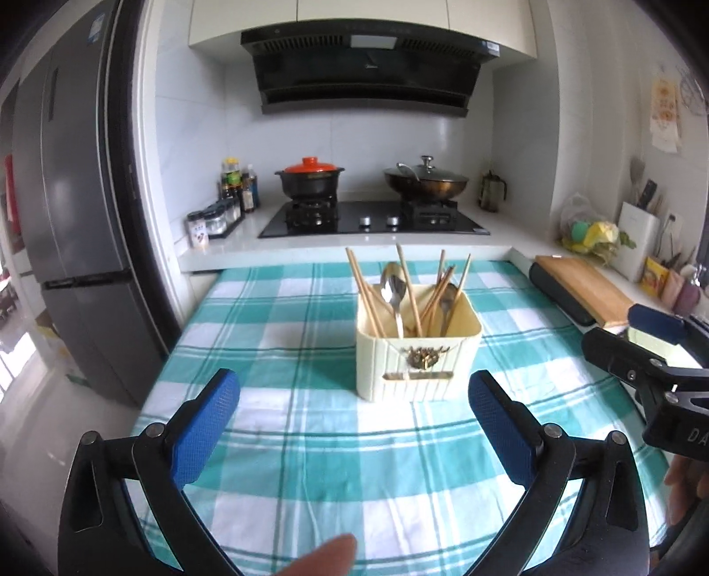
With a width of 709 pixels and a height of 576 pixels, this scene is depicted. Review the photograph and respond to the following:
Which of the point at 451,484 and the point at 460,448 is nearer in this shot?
the point at 451,484

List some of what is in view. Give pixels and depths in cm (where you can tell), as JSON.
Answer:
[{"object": "fridge", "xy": [80, 222]}, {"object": "wooden cutting board", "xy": [585, 288], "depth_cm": 48.2}, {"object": "teal checked tablecloth", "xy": [310, 443], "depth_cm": 31.7}, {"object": "hob", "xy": [372, 217]}, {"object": "cream utensil holder", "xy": [417, 355], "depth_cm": 31.7}, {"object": "red-lidded pot", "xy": [310, 177], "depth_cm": 84.6}]

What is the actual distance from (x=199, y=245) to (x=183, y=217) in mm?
114

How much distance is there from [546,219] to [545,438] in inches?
41.21

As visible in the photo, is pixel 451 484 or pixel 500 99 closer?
pixel 451 484

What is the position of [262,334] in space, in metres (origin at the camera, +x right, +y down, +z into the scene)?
(-0.174, 0.080, 0.505)

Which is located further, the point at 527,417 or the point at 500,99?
the point at 500,99

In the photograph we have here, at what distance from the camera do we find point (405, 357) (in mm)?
323

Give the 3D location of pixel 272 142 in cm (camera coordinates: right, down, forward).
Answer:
(-35.9, -67.8, 106.0)

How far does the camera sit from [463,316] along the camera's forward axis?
0.374 m

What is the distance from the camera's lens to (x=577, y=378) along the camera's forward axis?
0.363 meters

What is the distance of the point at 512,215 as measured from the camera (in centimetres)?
102.1

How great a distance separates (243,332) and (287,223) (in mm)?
504

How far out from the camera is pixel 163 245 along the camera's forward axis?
0.629m

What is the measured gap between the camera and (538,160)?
783 millimetres

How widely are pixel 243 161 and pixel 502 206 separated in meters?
1.218

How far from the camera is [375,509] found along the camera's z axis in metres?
0.238

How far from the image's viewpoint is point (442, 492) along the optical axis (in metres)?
0.249
